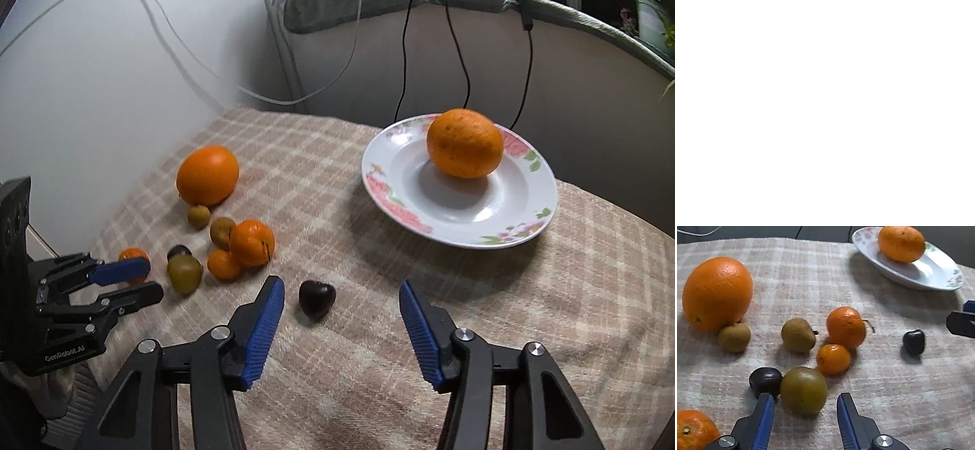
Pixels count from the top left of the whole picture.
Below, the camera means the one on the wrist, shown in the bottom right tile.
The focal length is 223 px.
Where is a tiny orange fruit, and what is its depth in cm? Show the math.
Position in the image: (834, 359)
Edges: (834, 344), (834, 376)
Apparent size = 376 - 344 = 32 px
Actual size ~ 2.5 cm
Depth = focal length * actual size / apparent size = 223 * 2.5 / 32 = 17.4 cm
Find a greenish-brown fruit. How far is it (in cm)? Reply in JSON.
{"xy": [803, 395], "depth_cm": 13.7}
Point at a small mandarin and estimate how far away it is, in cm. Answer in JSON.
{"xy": [690, 432], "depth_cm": 10.7}
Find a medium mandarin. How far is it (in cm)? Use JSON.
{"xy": [846, 327], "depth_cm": 17.4}
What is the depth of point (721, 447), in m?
0.072
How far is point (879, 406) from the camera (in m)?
0.159
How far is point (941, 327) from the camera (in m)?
0.230
